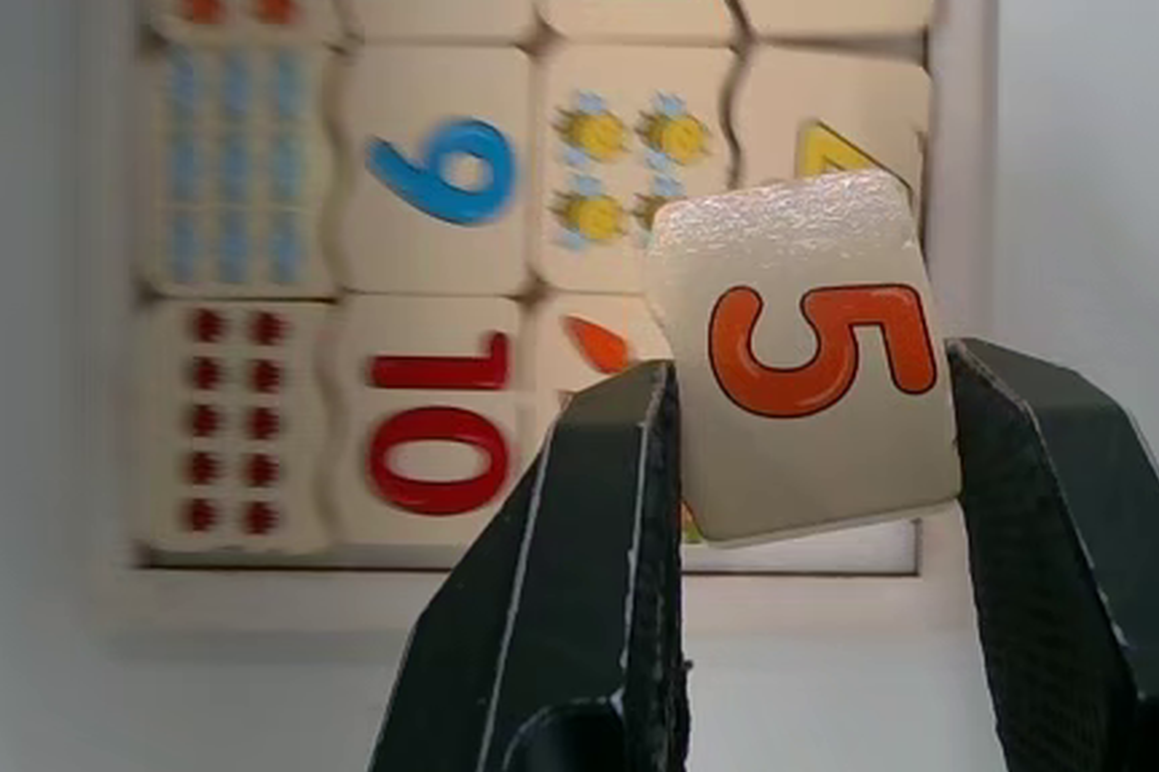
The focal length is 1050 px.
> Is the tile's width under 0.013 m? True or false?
false
